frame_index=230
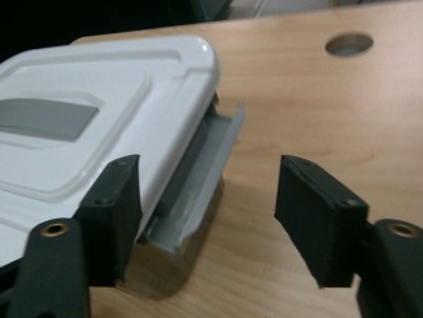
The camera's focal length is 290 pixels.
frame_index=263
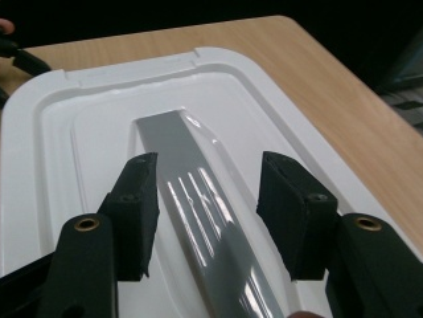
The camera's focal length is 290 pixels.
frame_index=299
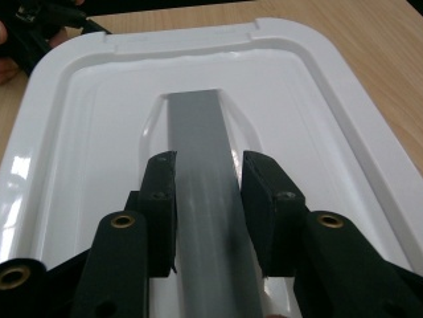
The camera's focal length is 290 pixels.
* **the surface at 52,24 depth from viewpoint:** 0.303 m
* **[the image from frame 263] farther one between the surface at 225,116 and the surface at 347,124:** the surface at 347,124
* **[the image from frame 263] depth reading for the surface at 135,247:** 0.067 m
